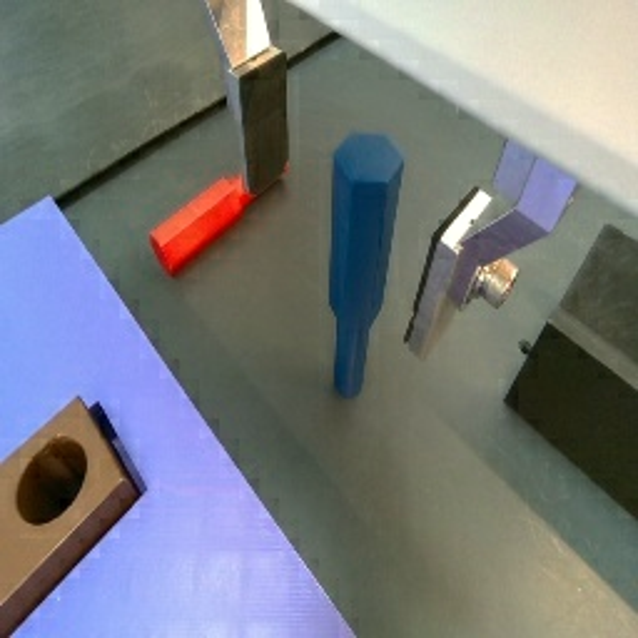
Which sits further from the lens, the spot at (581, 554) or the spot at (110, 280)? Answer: The spot at (110, 280).
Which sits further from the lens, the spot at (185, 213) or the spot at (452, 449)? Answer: The spot at (185, 213).
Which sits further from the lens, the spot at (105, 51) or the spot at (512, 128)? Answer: The spot at (105, 51).
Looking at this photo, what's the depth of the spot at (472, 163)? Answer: Roughly 28.9 cm from the viewpoint.
